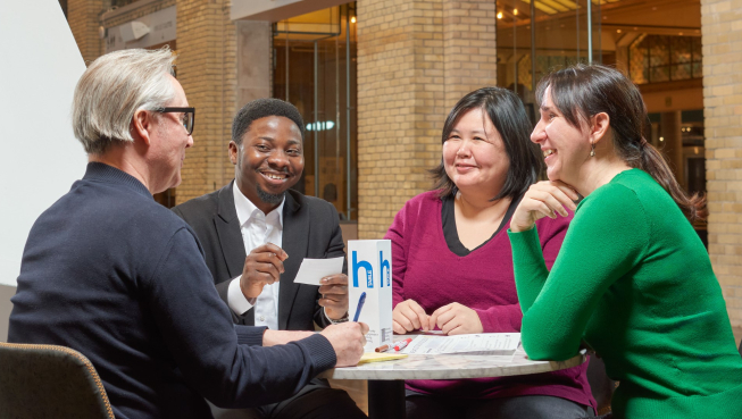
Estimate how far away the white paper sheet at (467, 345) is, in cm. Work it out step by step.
Opposite edges: (408, 344), (519, 344)
True span ≈ 32.1 cm
Span in the image = 519 - 408 = 111 px
Focal length ≈ 720 px
Distance from the camera = focal length × true span / span in the image = 720 × 32.1 / 111 = 208.2 cm
